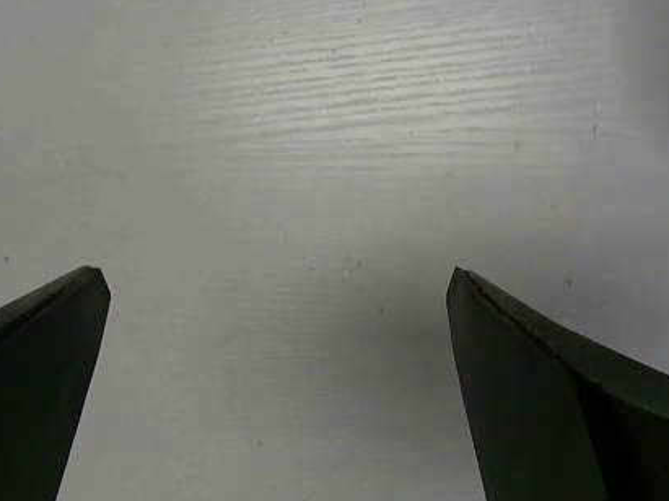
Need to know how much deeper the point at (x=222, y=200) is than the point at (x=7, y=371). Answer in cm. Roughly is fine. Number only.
20
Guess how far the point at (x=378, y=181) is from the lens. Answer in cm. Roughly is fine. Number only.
29
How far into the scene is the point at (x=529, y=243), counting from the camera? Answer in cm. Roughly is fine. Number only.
28
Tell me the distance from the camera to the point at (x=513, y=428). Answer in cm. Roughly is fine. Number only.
11
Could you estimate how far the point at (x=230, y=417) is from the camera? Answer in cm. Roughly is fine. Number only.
32
